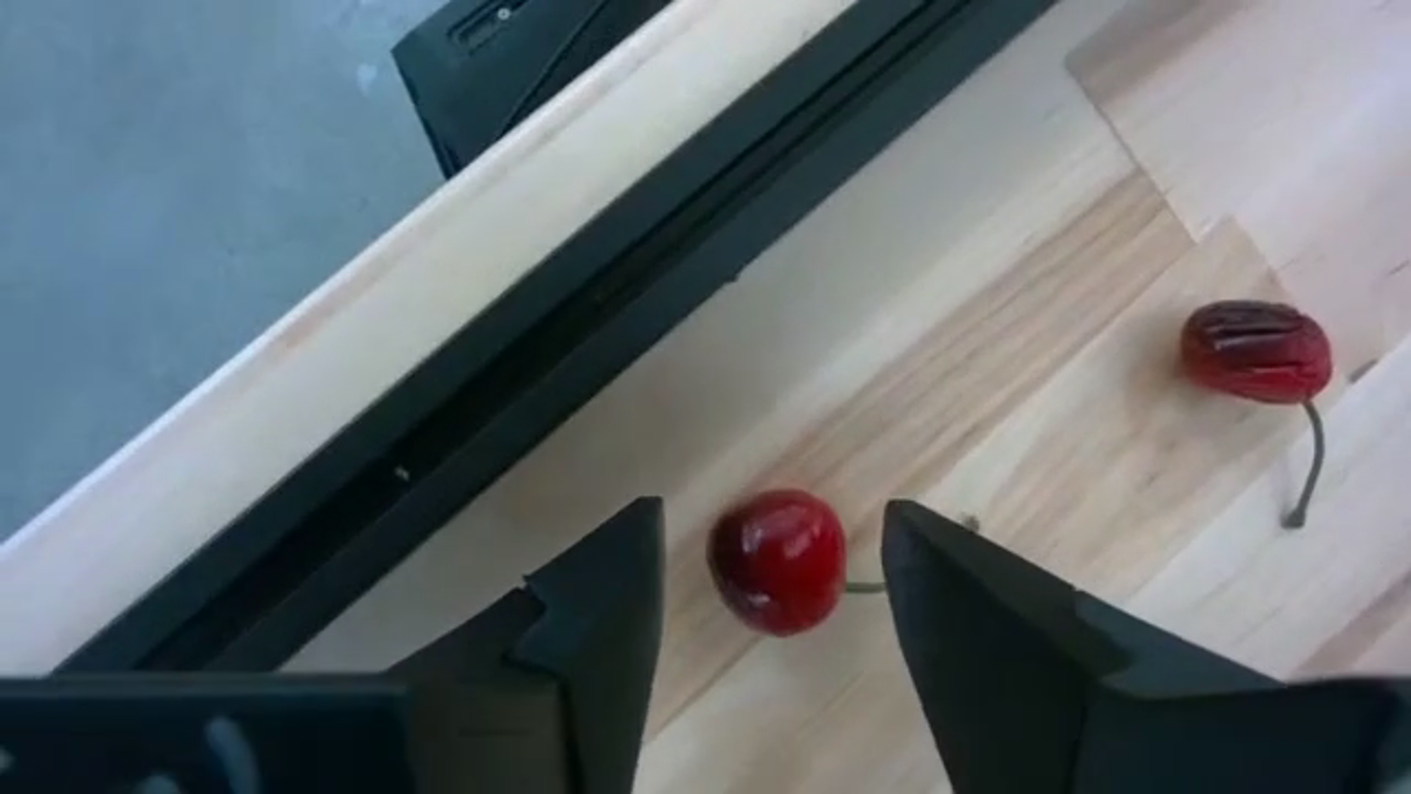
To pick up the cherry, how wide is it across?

23 mm

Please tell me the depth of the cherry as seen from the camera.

117 mm

